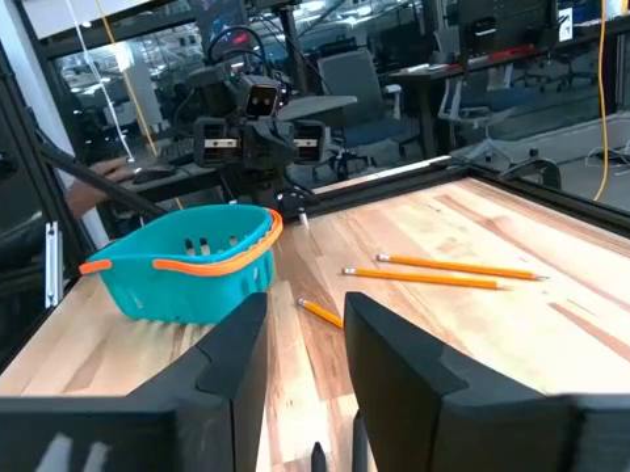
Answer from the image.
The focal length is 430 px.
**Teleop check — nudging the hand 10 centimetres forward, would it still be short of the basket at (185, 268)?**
Yep

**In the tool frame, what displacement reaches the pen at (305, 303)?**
Go 3.2 centimetres right, 18.9 centimetres down and 33.9 centimetres forward.

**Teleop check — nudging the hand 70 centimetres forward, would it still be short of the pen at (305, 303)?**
Nope

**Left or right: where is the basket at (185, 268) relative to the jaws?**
Left, no doubt.

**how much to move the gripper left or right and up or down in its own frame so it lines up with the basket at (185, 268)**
Go 9.6 centimetres left and 12.9 centimetres down.

